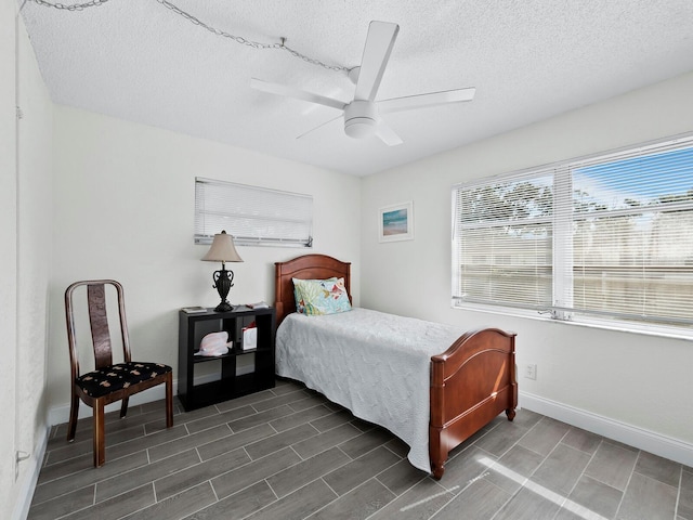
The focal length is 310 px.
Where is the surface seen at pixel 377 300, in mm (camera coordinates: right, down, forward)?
(412, 541, 4184)

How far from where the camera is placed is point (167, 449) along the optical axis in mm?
2092

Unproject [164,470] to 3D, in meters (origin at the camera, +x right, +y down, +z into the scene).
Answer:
(-1.09, 1.26, 1.88)

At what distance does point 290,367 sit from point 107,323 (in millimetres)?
1617

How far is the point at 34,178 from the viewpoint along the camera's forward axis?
1.86 m

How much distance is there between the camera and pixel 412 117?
8.62ft

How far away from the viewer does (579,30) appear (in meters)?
1.65

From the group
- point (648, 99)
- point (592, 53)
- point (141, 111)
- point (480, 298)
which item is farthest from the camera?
point (480, 298)

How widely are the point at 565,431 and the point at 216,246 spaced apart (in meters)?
3.24

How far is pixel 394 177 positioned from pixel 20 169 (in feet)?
11.0

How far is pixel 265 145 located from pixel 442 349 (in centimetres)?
264

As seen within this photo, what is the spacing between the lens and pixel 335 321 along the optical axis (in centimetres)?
305

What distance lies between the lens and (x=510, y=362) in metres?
2.52

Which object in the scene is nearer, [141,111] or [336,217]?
[141,111]

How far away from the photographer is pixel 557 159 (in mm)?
2592

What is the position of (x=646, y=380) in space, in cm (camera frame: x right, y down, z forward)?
(205, 82, 214)

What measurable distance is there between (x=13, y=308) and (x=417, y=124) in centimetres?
288

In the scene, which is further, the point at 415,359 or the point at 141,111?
the point at 141,111

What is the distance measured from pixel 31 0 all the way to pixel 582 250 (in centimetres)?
368

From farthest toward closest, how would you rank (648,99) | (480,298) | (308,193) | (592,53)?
(308,193) > (480,298) > (648,99) > (592,53)

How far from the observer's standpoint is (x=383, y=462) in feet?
6.53

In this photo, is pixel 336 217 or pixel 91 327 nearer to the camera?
pixel 91 327

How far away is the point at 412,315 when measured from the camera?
372 cm
